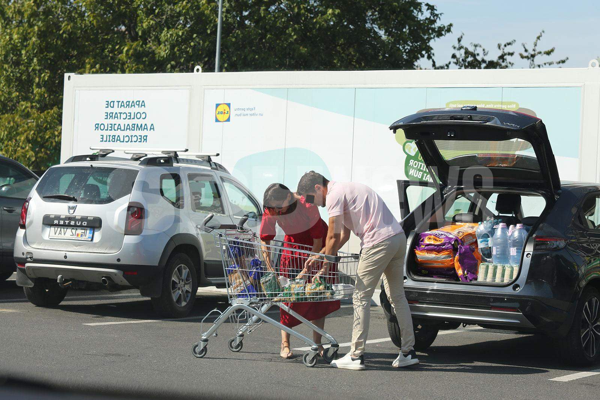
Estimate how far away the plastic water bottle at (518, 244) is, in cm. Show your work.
Edge pixels: (521, 223), (511, 265)
Real span: about 39.6 cm
Span in the image = sqrt((521 - 511)^2 + (265 - 223)^2) = 43 px
Focal length: about 1560 px
Depth = focal length * real span / span in the image = 1560 * 39.6 / 43 = 1436.7 cm
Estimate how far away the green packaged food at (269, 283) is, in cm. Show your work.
Edge pixels: (270, 272), (270, 298)
Real span: about 22.0 cm
Span in the image = 298 - 272 = 26 px
Depth = focal length * real span / span in the image = 1560 * 22.0 / 26 = 1320.0 cm
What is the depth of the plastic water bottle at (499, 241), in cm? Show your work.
Edge pixels: (500, 223), (500, 264)
Real span: about 38.1 cm
Span in the image = 264 - 223 = 41 px
Depth = focal length * real span / span in the image = 1560 * 38.1 / 41 = 1449.7 cm
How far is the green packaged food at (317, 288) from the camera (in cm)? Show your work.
Edge pixels: (304, 292), (334, 292)
Real span: about 24.6 cm
Span in the image = 334 - 304 = 30 px
Depth = focal length * real span / span in the image = 1560 * 24.6 / 30 = 1279.2 cm
